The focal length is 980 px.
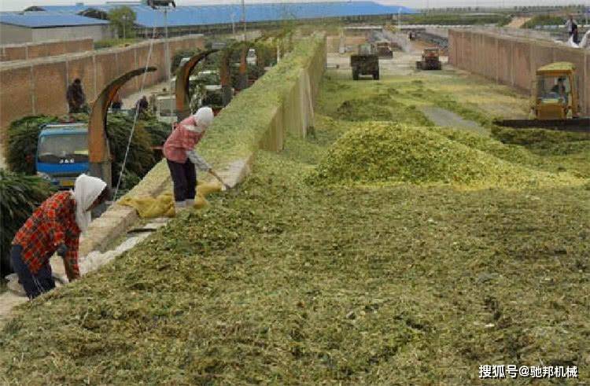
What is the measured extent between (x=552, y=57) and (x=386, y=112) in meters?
12.0

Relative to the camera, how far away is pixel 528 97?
1679 inches

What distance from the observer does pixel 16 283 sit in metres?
9.45

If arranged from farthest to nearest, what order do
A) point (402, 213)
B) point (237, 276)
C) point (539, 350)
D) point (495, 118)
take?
point (495, 118) → point (402, 213) → point (237, 276) → point (539, 350)

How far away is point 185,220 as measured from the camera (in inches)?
411

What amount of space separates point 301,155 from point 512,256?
10838 millimetres

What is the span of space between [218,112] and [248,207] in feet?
45.5

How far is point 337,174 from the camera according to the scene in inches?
582

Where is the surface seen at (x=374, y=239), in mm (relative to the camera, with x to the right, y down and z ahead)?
(845, 491, 10391)

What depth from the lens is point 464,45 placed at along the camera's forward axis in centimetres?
6506

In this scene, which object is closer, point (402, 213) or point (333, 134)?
point (402, 213)

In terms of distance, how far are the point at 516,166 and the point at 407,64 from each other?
5289 cm

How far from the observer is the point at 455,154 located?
15586mm

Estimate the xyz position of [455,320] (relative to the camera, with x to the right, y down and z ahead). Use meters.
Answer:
(1.21, 0.96, 7.42)

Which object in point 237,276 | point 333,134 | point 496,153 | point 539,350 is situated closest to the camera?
point 539,350

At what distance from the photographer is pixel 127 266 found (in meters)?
8.91

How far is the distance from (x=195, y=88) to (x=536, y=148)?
35.6ft

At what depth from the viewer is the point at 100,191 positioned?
816cm

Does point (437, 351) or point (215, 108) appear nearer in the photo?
point (437, 351)

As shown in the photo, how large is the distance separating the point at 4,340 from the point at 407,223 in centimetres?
547

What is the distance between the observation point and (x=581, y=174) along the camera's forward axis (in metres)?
18.0

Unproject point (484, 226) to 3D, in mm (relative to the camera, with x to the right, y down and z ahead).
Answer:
(2123, 371, 11016)

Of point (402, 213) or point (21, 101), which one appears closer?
point (402, 213)
